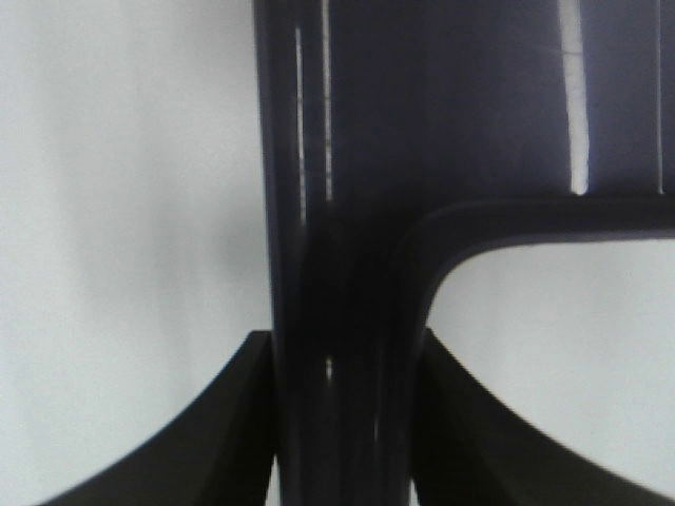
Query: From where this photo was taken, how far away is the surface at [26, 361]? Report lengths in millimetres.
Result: It's about 154 millimetres away.
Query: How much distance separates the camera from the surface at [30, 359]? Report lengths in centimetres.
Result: About 15.4 centimetres.
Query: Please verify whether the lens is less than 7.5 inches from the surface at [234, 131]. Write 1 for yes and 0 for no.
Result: 1
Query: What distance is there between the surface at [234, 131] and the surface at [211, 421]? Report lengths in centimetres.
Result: 8.3 centimetres
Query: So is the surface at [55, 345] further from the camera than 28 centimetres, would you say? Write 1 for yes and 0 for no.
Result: 0
